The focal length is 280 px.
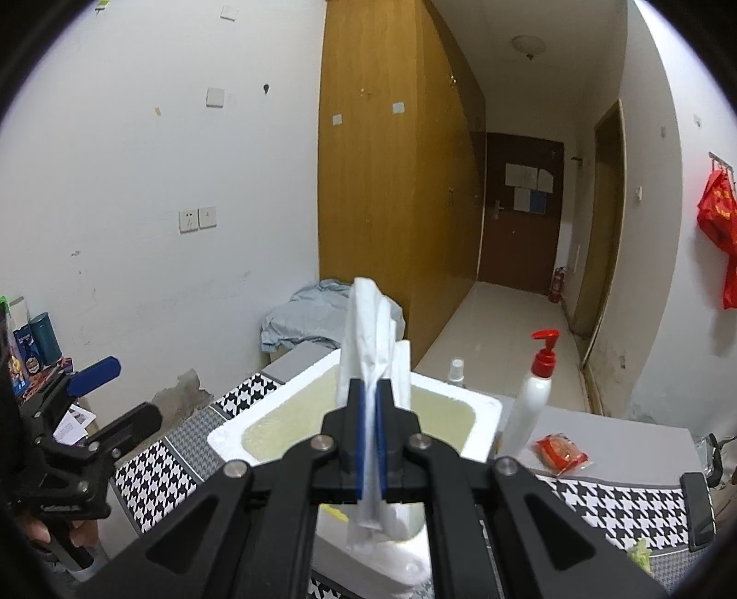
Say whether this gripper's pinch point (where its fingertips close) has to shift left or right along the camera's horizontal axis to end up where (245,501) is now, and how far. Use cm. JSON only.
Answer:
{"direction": "left", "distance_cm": 3.3}

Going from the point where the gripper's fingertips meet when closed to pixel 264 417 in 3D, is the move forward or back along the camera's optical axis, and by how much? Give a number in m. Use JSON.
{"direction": "forward", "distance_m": 0.076}

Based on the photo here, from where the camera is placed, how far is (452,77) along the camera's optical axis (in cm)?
141.1

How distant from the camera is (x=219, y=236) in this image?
1.041 metres

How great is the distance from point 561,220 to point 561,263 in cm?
56.1

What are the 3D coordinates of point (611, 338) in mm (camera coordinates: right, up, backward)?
(1530, -157, -1289)

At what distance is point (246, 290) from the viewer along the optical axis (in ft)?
4.067

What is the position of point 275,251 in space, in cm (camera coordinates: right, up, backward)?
(-47.2, 31.0, -134.5)

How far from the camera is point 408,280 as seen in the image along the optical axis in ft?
4.683

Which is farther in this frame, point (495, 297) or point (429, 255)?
point (495, 297)

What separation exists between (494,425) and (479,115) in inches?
134.12

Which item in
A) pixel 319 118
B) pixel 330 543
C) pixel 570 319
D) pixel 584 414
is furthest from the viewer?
pixel 570 319

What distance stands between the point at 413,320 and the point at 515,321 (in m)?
1.486

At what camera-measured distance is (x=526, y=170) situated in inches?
111.09

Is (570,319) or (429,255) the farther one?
(570,319)

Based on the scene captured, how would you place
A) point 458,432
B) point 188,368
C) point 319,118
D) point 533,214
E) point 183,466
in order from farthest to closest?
1. point 533,214
2. point 319,118
3. point 188,368
4. point 183,466
5. point 458,432

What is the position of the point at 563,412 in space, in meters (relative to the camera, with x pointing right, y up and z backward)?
(0.347, -0.177, -0.396)

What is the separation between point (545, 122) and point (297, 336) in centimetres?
375.3

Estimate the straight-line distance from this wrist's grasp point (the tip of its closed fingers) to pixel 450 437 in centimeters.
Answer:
15.3

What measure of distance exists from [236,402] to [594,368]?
207.7 cm

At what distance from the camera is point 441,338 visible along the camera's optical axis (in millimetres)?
2213

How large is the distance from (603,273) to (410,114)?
2.149 m

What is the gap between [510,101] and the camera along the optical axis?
2525 millimetres

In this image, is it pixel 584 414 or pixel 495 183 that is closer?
pixel 584 414

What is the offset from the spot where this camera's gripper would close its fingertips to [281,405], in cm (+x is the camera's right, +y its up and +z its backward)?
(-7.5, -4.0, -9.1)

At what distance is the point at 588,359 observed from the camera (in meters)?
1.630

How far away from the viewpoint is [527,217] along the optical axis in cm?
304.3
